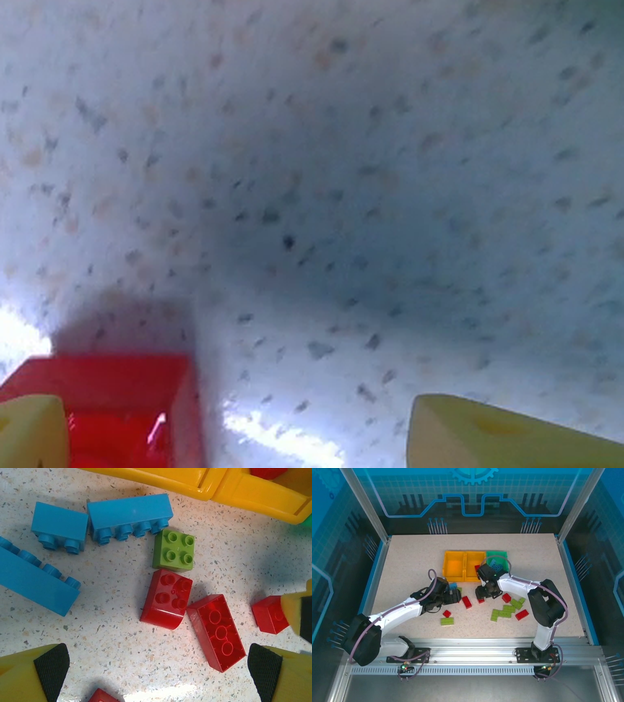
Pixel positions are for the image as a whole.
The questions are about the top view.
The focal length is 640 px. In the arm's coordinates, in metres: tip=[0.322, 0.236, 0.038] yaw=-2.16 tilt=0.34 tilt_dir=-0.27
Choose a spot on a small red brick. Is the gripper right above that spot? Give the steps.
Small red brick: pixel (119, 460)
Spot straight below the gripper: (250, 355)
Error right in the picture ~ -0.019 m
Error up in the picture ~ -0.009 m
Picture right, in the arm's axes = (cos(yaw), sin(yaw)) = (cos(-2.16), sin(-2.16)) = (-0.556, -0.831)
Picture up, in the arm's axes = (-sin(yaw), cos(yaw)) = (0.831, -0.556)
Move = error right * picture right + error up * picture up = -0.019 * (-0.556, -0.831) + (-0.009) * (0.831, -0.556) = (0.003, 0.021) m
Target = tip + move = (0.322, 0.236) + (0.003, 0.021) = (0.325, 0.257) m
Distance to move = sqrt(0.003**2 + 0.021**2) = 0.021 m
Lined up (within 0.02 m)? 0.021 >= 0.02, so no
